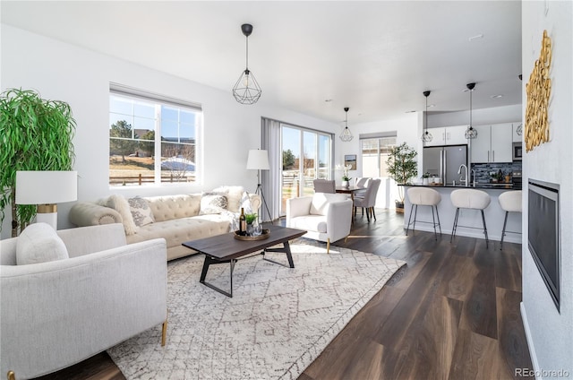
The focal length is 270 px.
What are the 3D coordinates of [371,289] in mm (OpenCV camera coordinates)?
(831, 980, 2643)

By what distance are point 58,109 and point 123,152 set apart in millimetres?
1235

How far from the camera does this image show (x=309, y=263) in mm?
3383

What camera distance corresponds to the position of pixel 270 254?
3.77 metres

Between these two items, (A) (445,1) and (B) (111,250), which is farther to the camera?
(A) (445,1)

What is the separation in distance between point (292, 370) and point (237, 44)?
11.1 feet

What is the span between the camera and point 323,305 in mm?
2352

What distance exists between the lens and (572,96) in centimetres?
91

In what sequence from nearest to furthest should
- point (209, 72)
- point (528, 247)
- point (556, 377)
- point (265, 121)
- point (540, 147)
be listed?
point (556, 377), point (540, 147), point (528, 247), point (209, 72), point (265, 121)

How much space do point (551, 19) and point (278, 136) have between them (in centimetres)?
546

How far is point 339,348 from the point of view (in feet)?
5.92

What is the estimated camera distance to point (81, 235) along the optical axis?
219 cm

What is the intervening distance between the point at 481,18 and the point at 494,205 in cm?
311

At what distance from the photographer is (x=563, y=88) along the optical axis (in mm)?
1028

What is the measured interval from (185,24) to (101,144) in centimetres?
200

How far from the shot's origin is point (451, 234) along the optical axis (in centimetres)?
488

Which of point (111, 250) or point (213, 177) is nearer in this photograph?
point (111, 250)

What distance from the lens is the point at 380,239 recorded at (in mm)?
4559

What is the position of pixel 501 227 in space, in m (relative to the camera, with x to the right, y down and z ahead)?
(3.59, 0.62, 4.49)

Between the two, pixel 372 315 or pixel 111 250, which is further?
pixel 372 315

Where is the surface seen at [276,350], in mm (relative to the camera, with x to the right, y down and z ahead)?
(-67, 1049, 1758)

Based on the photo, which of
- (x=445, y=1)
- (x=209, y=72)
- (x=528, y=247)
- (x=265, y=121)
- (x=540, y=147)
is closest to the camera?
(x=540, y=147)

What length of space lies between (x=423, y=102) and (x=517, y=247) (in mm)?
3499
